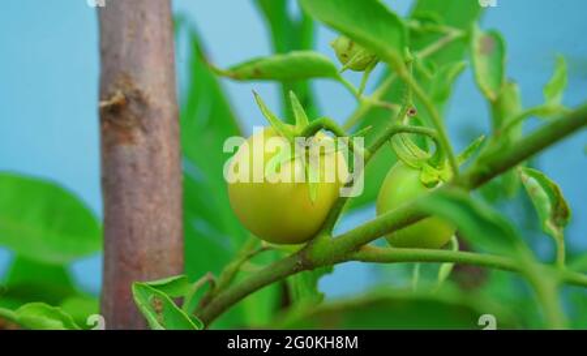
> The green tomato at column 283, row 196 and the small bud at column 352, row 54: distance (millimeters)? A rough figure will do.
roughly 70 mm
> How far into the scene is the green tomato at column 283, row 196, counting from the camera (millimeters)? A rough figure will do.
roughly 539 mm
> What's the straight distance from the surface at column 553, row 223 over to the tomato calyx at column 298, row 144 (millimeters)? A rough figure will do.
roughly 118 mm
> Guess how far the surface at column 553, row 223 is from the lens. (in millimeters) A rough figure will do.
roughly 555 mm
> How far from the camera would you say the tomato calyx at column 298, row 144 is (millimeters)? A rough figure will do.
roughly 528 mm
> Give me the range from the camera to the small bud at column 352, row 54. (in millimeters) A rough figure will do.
roughly 556 mm
